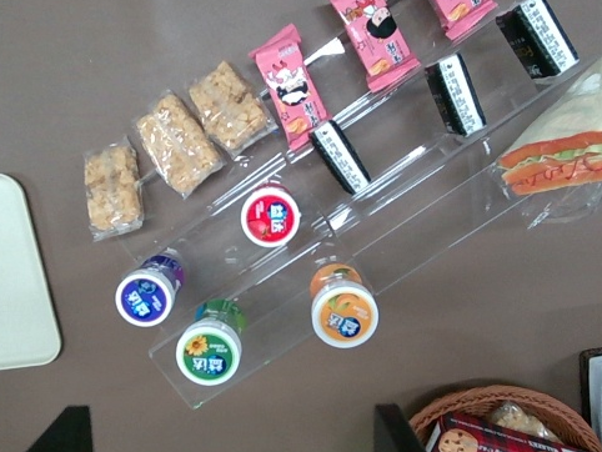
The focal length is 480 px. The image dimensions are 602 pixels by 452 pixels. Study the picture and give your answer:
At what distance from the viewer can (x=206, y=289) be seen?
63.0 cm

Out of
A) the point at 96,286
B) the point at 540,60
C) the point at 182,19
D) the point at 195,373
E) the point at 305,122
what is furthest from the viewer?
the point at 96,286

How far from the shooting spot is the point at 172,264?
0.521 metres

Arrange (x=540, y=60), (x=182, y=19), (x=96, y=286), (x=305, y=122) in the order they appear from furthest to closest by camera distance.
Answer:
(x=96, y=286) → (x=182, y=19) → (x=305, y=122) → (x=540, y=60)

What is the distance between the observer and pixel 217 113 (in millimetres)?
556

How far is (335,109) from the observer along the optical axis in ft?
1.953

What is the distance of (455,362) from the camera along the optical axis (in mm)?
659

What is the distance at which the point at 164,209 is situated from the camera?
0.611m

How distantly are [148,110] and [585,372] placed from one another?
2.192 feet

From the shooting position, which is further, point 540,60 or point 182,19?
point 182,19

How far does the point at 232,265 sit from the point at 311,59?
0.274 metres

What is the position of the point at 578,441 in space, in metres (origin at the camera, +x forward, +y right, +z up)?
(0.632, 0.358, -0.279)

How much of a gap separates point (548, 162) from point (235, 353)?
1.011 feet

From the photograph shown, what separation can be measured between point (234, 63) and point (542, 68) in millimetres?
332

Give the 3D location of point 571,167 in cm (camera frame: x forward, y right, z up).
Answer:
(40.1, 21.6, 4.6)

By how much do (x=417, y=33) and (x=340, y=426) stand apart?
523 mm

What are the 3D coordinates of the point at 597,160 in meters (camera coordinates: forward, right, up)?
(0.377, 0.222, 0.049)

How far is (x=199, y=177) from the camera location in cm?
55.6

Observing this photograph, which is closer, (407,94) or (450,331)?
(407,94)

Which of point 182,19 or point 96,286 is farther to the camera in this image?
point 96,286

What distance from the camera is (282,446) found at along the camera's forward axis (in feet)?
2.210

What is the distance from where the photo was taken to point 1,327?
63.1 cm

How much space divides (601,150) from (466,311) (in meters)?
0.326
